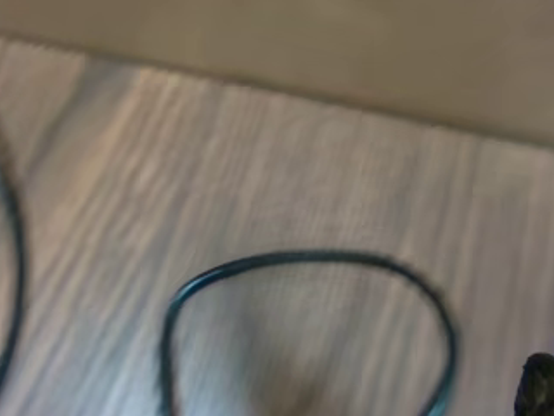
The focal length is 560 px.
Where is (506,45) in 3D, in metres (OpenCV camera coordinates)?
(0.075, -0.053, 0.184)

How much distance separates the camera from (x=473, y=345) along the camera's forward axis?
213 millimetres

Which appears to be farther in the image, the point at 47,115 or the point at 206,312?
the point at 47,115

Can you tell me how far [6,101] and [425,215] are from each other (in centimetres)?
20.4

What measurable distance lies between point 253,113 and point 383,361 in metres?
0.117

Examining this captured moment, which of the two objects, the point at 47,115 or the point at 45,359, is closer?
the point at 45,359

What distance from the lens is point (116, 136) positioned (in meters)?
0.255

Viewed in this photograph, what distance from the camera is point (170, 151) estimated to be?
0.250 metres

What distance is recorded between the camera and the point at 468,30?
0.182 meters

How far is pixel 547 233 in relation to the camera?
0.222 metres

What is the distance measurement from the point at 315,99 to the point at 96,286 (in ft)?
0.409

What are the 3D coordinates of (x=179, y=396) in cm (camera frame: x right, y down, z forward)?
(-3.8, 7.2, 21.8)

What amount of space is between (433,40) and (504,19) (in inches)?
0.95

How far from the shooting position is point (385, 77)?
8.64 inches

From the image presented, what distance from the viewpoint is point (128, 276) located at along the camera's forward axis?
9.21 inches

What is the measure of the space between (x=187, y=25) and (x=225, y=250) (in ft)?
0.306

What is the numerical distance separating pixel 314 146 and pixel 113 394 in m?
0.129

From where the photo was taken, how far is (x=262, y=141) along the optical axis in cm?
24.7

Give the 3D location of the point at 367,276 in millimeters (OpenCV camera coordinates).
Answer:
(35, 26, 224)

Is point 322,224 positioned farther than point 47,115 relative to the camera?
No

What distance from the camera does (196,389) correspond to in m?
0.218
